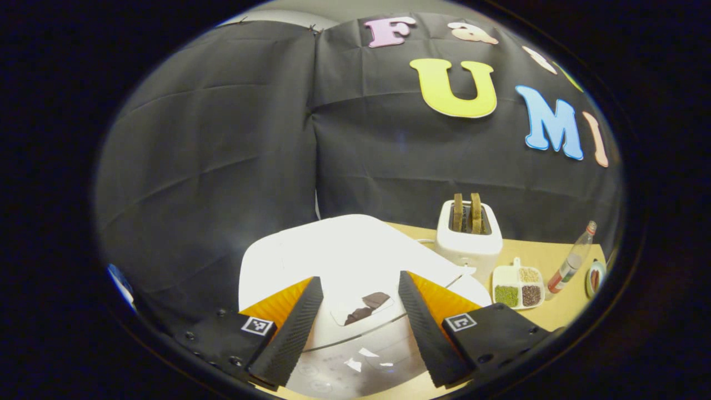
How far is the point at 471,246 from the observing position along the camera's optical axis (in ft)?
0.850

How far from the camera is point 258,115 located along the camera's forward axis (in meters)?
0.593

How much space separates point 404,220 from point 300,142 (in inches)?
25.69

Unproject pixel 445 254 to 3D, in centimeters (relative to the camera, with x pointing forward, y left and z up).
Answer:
(28.7, -16.3, -10.8)

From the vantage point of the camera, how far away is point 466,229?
32.4cm

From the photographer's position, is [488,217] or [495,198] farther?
[495,198]

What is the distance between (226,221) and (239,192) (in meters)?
0.148

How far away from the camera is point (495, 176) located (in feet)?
1.654

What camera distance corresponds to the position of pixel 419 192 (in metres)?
0.693

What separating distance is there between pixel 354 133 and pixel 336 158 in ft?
0.546

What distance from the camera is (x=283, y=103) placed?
664mm

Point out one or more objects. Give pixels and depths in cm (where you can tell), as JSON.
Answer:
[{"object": "white toaster", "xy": [470, 236], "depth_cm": 28.2}, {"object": "white rice cooker", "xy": [344, 250]}, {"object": "bottle", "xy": [569, 261]}]

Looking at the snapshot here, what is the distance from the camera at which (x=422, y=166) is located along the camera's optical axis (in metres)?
0.647

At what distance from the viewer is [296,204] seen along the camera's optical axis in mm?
847

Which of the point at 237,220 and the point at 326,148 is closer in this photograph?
the point at 237,220

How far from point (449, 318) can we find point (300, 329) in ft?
0.288

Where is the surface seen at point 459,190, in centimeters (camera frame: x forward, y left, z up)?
(60.4, -39.4, 5.2)

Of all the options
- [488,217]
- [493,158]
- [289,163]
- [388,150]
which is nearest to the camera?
[488,217]
